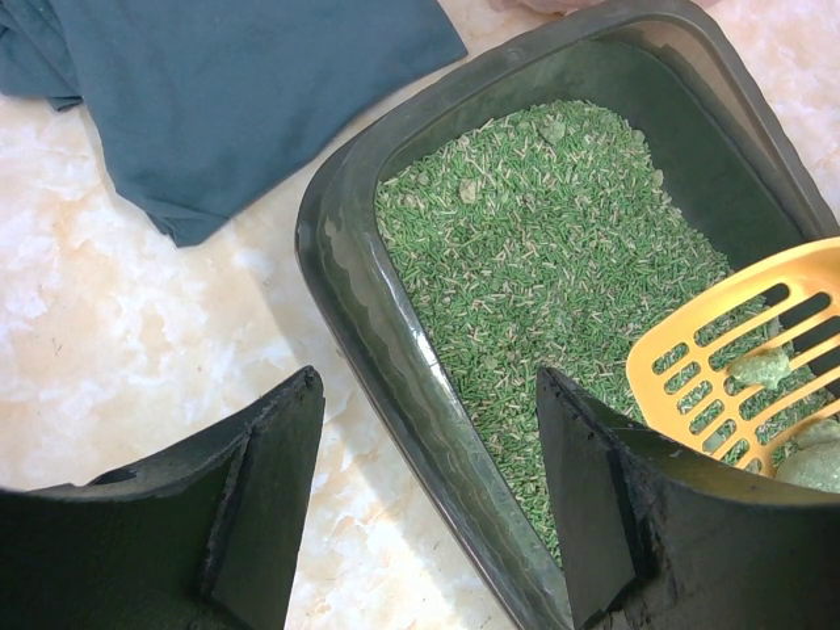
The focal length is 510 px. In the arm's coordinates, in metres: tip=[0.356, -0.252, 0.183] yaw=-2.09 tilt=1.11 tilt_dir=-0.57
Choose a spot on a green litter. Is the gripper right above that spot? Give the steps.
Green litter: pixel (541, 246)
Where the gripper would land: (412, 402)
Error right in the image: about 0.081 m
Error up in the image: about 0.098 m
Image right, in the arm's axes = (cos(yaw), sin(yaw)) = (cos(-2.09), sin(-2.09)) = (-0.496, -0.868)
Image up, in the arm's axes = (-sin(yaw), cos(yaw)) = (0.868, -0.496)
Move = error right * image right + error up * image up = 0.081 * (-0.496, -0.868) + 0.098 * (0.868, -0.496) = (0.045, -0.119) m
Target = tip + move = (0.356, -0.252) + (0.045, -0.119) = (0.401, -0.371) m
Distance to move = sqrt(0.045^2 + (-0.119)^2) = 0.127 m
Lined up (within 0.02 m)? 0.127 >= 0.02, so no
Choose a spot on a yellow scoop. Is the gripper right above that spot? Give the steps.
Yellow scoop: pixel (806, 269)
Where the gripper would land: (412, 402)
Error right in the image: about 0.141 m
Error up in the image: about 0.045 m
Image right, in the arm's axes = (cos(yaw), sin(yaw)) = (cos(-2.09), sin(-2.09)) = (-0.496, -0.868)
Image up, in the arm's axes = (-sin(yaw), cos(yaw)) = (0.868, -0.496)
Move = error right * image right + error up * image up = 0.141 * (-0.496, -0.868) + 0.045 * (0.868, -0.496) = (-0.031, -0.145) m
Target = tip + move = (0.356, -0.252) + (-0.031, -0.145) = (0.325, -0.397) m
Distance to move = sqrt((-0.031)^2 + (-0.145)^2) = 0.148 m
Lined up (within 0.02 m)? 0.148 >= 0.02, so no
